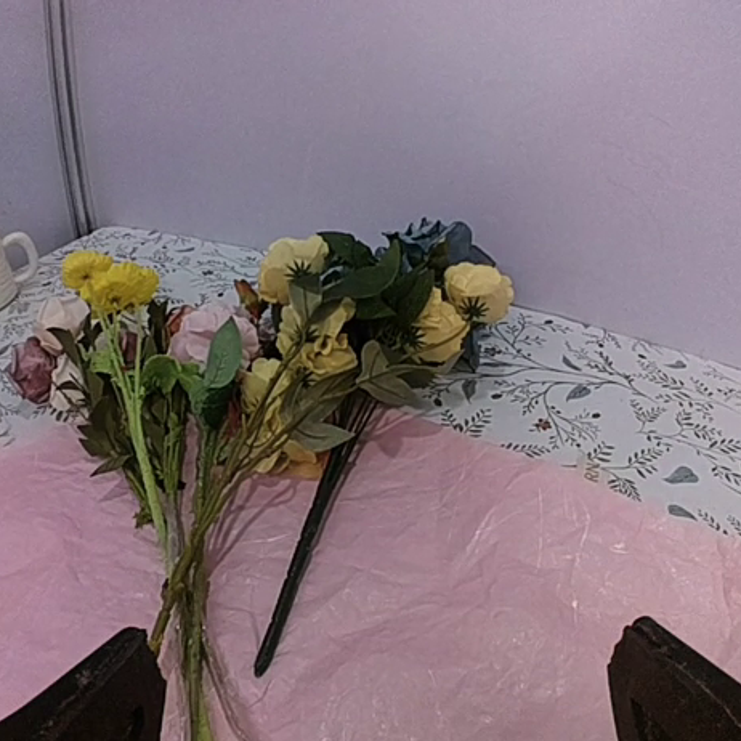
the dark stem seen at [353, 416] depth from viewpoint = 15.0 in
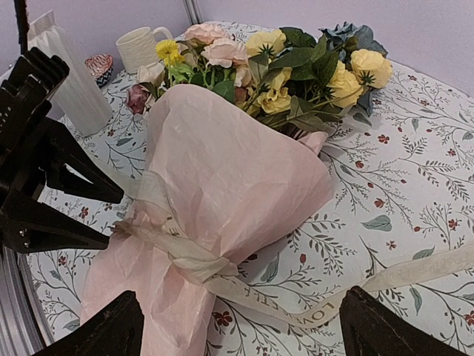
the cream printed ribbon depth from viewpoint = 6.2 in
